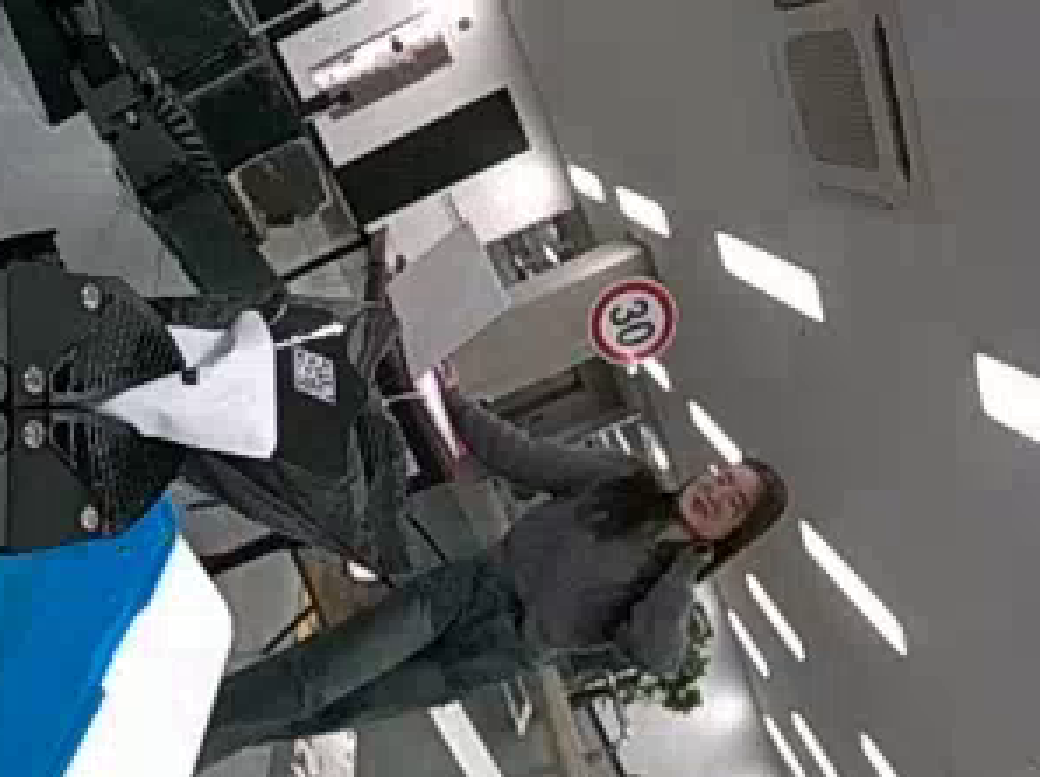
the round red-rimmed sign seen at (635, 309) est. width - 0.44 metres
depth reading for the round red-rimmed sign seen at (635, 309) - 3.80 metres
